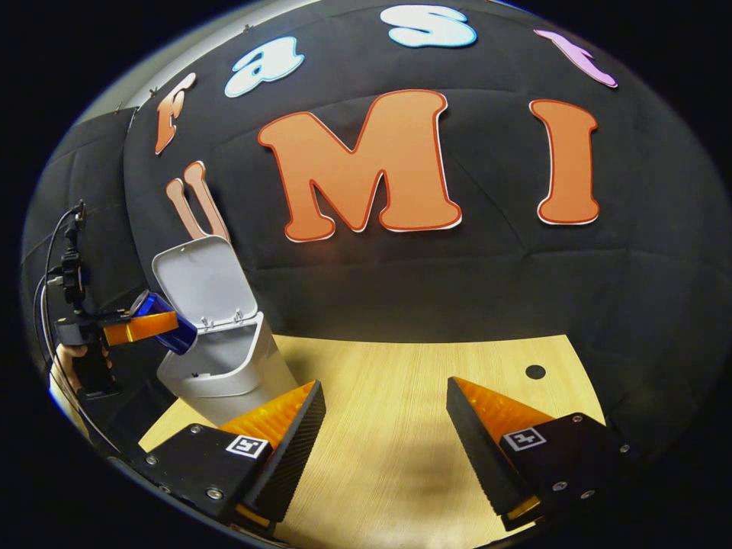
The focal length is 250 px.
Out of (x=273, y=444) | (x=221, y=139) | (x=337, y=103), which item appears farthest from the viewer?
(x=221, y=139)

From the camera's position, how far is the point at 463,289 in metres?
0.585

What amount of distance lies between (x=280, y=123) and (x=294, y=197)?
210mm

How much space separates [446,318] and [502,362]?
244 millimetres

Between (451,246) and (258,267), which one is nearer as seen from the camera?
(451,246)

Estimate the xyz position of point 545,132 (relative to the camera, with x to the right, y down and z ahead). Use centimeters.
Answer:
(35.5, -33.3, 30.7)

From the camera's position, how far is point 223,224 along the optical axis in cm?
59.9

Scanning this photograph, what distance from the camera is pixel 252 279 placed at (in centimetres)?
71.1

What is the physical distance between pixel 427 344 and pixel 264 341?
50.8 cm

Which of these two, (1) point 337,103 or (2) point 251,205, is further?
(2) point 251,205

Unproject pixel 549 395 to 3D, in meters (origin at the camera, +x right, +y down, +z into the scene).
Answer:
(0.491, 0.366, 0.440)

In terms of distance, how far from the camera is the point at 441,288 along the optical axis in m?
0.598

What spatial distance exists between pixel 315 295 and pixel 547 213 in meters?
0.647

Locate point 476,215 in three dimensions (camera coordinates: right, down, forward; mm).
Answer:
(228, -142, 463)

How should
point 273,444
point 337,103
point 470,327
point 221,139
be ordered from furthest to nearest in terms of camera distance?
point 470,327
point 221,139
point 337,103
point 273,444

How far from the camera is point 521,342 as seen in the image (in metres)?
0.662

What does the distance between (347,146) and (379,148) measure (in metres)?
0.065

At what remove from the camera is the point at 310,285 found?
0.676 meters

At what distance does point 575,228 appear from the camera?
0.404 metres

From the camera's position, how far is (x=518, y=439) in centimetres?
5.8

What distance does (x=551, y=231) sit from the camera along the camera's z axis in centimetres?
43.1

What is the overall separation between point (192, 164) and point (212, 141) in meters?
0.102

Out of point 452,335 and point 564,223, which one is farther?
point 452,335
